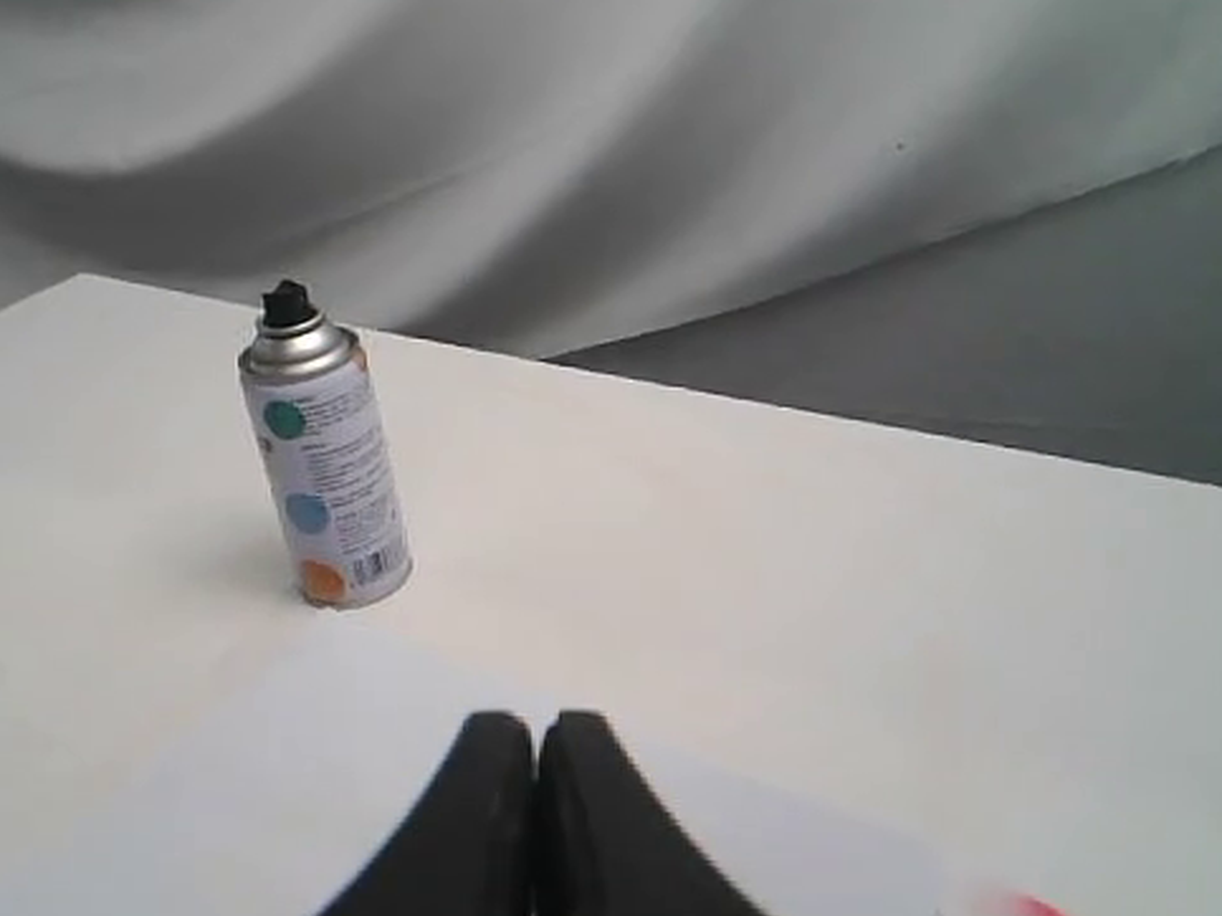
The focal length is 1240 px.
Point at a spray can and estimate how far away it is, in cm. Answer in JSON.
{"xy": [307, 385], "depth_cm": 56.1}
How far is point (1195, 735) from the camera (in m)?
0.48
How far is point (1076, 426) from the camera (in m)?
0.92
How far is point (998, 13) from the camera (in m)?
0.79
